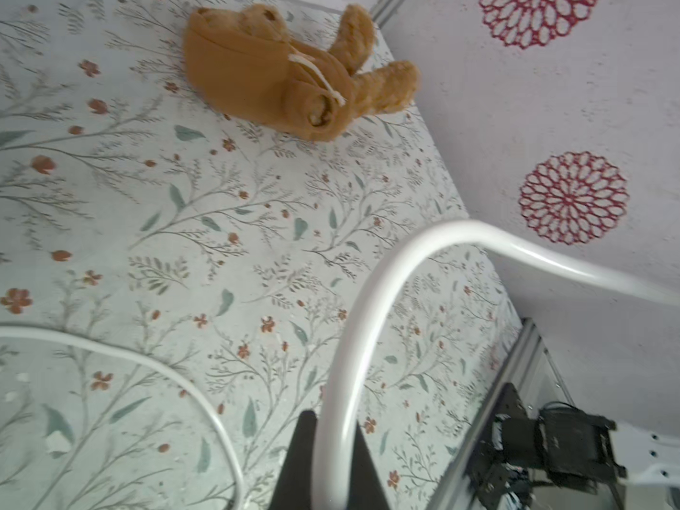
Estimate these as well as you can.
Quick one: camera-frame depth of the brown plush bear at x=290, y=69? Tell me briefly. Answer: It's 34.7 cm away.
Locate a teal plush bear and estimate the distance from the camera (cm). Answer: No teal plush bear in view, so I can't say.
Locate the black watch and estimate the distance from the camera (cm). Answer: I can't see the black watch here.
